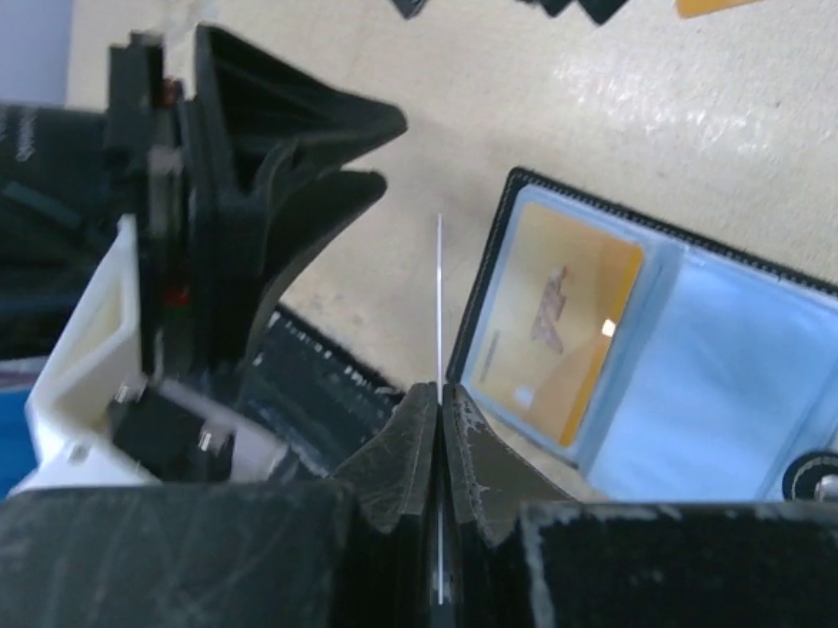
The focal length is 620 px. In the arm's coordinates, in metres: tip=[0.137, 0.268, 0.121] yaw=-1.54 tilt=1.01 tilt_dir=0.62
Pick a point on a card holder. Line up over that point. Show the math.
Card holder: pixel (684, 364)
Going straight down, the gripper lands at: (629, 359)
Offset right in the picture ≈ 0.019 m
Offset up in the picture ≈ -0.001 m
Picture right, in the arm's axes = (cos(yaw), sin(yaw)) = (cos(-1.54), sin(-1.54)) = (0.031, -1.000)
Picture up, in the arm's axes = (-sin(yaw), cos(yaw)) = (1.000, 0.031)
Move = offset right * picture right + offset up * picture up = 0.019 * (0.031, -1.000) + (-0.001) * (1.000, 0.031) = (0.000, -0.019) m
Target = tip + move = (0.137, 0.268) + (0.000, -0.019) = (0.137, 0.249) m
Length of the move = sqrt(0.000^2 + (-0.019)^2) = 0.019 m
Lined up before the move (within 0.02 m)? 0.019 < 0.02, so yes
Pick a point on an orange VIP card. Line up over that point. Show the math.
Orange VIP card: pixel (570, 264)
Going straight down, the gripper lands at: (629, 359)
Offset right in the picture ≈ -0.024 m
Offset up in the picture ≈ 0.034 m
Picture right, in the arm's axes = (cos(yaw), sin(yaw)) = (cos(-1.54), sin(-1.54)) = (0.031, -1.000)
Picture up, in the arm's axes = (-sin(yaw), cos(yaw)) = (1.000, 0.031)
Move = offset right * picture right + offset up * picture up = -0.024 * (0.031, -1.000) + 0.034 * (1.000, 0.031) = (0.033, 0.025) m
Target = tip + move = (0.137, 0.268) + (0.033, 0.025) = (0.170, 0.293) m
Length of the move = sqrt(0.033^2 + 0.025^2) = 0.041 m
Lined up before the move (within 0.02 m)? 0.041 >= 0.02, so no
